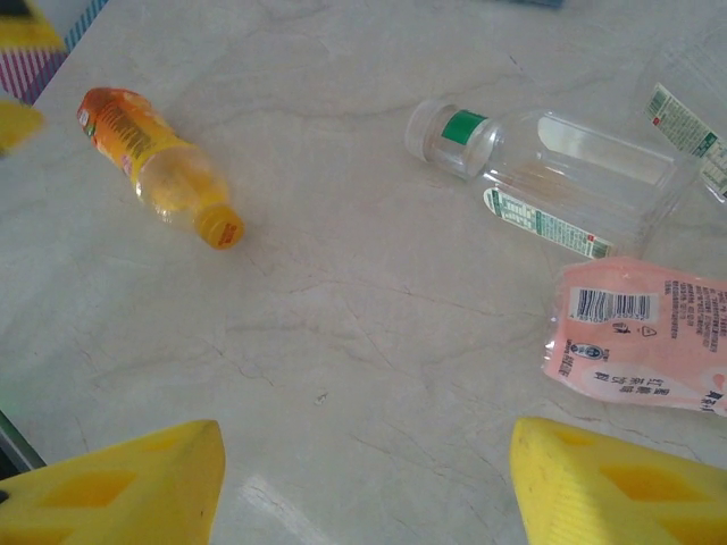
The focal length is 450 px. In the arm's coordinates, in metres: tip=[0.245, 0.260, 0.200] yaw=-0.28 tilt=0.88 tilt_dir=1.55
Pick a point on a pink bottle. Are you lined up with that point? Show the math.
Pink bottle: pixel (642, 342)
Where the gripper would land if it went straight down: (462, 448)
Gap right in the picture ≈ 0.087 m
Gap up in the picture ≈ 0.041 m
Picture right, in the arm's axes = (cos(yaw), sin(yaw)) = (cos(-0.28), sin(-0.28)) = (0.961, -0.276)
Picture up, in the arm's axes = (-sin(yaw), cos(yaw)) = (0.276, 0.961)
Move = gap right × picture right + gap up × picture up = 0.087 × (0.961, -0.276) + 0.041 × (0.276, 0.961) = (0.095, 0.015) m
Target = tip + move = (0.245, 0.260) + (0.095, 0.015) = (0.340, 0.275) m
Length of the move = √(0.095² + 0.015²) = 0.096 m
Lined up (within 0.02 m)? 0.096 ≥ 0.02, so no
